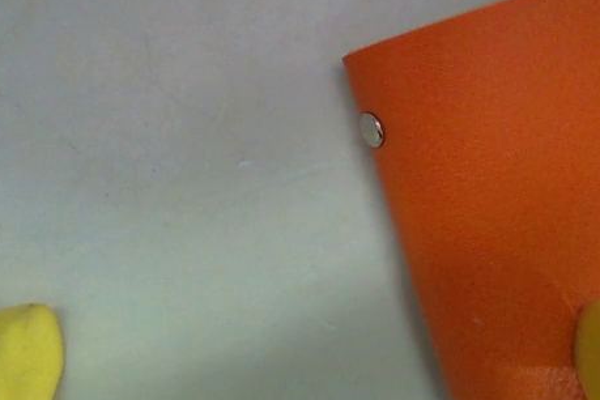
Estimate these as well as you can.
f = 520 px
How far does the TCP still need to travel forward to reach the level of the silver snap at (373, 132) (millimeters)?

Roughly 13 millimeters ahead of the tips.

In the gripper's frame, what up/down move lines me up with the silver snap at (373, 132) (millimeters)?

Move the gripper 33 millimeters up.

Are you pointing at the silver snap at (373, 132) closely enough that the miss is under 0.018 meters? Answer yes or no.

no

